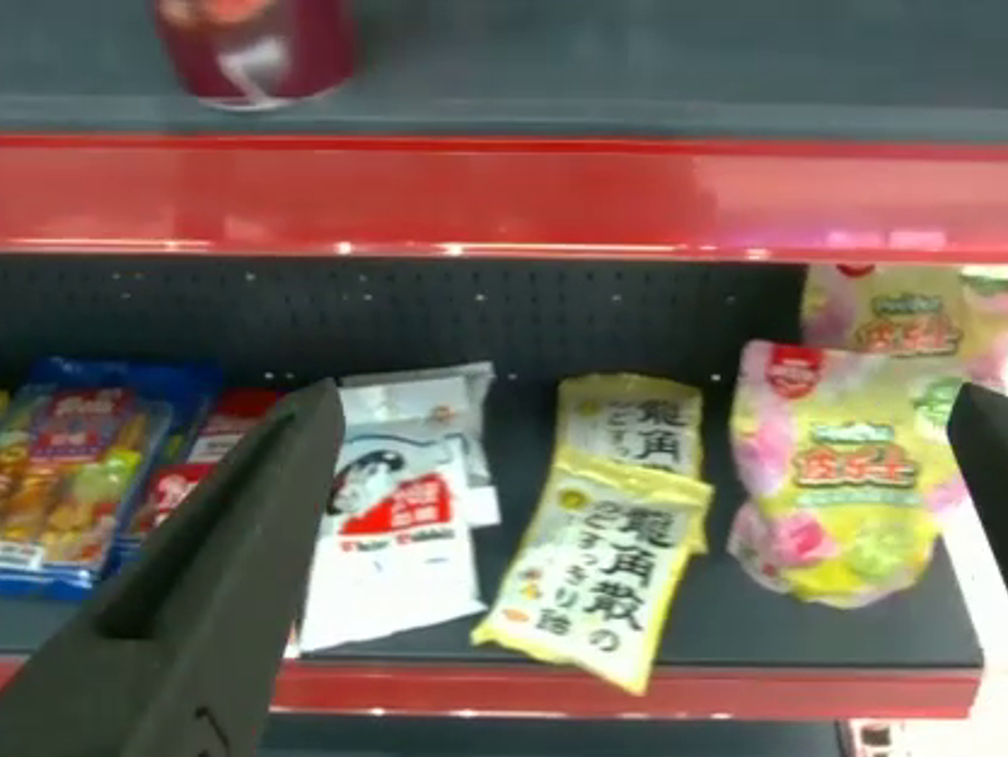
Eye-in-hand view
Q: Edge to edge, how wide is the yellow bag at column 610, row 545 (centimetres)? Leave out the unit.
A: 12.3
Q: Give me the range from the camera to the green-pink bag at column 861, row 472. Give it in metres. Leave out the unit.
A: 0.547
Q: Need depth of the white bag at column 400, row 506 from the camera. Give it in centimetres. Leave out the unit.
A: 63.3
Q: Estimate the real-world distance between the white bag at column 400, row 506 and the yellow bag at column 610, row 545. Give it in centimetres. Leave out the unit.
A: 16.9
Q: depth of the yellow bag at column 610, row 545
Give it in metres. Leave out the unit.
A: 0.629
